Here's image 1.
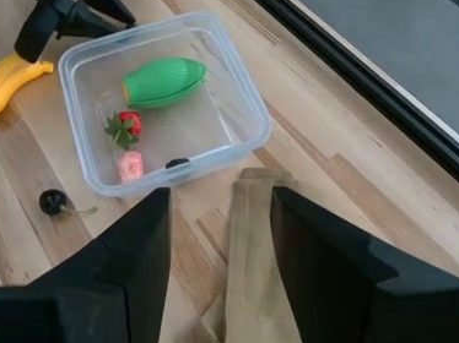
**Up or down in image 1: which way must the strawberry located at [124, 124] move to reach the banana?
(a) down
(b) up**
(b) up

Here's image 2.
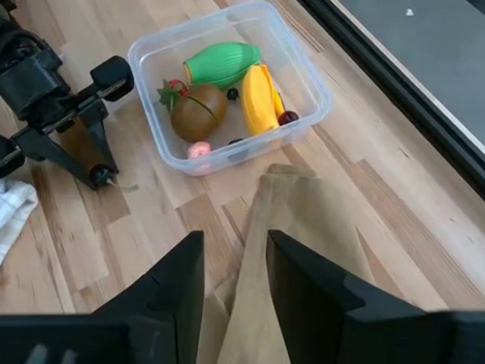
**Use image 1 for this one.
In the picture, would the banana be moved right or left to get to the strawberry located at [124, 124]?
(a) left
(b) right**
(b) right

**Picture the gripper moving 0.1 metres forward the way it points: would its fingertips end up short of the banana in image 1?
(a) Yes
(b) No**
(a) Yes

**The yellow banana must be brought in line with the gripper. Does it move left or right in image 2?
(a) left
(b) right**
(a) left

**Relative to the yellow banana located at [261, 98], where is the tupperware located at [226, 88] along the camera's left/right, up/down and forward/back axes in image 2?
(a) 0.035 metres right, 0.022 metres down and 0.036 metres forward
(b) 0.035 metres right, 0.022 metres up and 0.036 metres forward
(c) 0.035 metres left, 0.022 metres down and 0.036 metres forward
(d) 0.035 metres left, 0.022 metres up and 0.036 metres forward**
(d) 0.035 metres left, 0.022 metres up and 0.036 metres forward

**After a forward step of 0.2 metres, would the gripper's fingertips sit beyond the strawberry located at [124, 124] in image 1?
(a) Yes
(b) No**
(b) No

